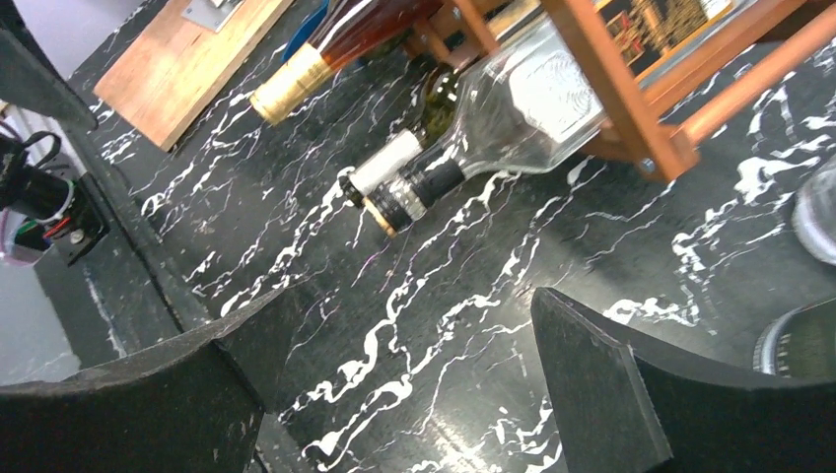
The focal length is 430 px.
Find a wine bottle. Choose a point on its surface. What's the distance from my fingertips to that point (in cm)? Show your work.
Where the fingertips would meet: at (413, 295), depth ≈ 14.9 cm
Wine bottle: at (419, 135), depth ≈ 32.4 cm
Ahead = object depth - fingertip depth = 32.4 - 14.9 = 17.5 cm
Right of the fingertips ≈ 0.2 cm
Down from the fingertips ≈ -9.9 cm
Straight-line distance = sqrt(ahead^2 + right^2 + down^2) = sqrt(17.5^2 + 0.2^2 + (-9.9)^2) = 20.1 cm
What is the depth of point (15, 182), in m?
0.503
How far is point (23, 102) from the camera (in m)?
0.334
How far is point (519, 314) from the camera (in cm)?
34.7
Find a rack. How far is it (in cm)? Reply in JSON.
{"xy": [637, 140], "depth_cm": 19.3}
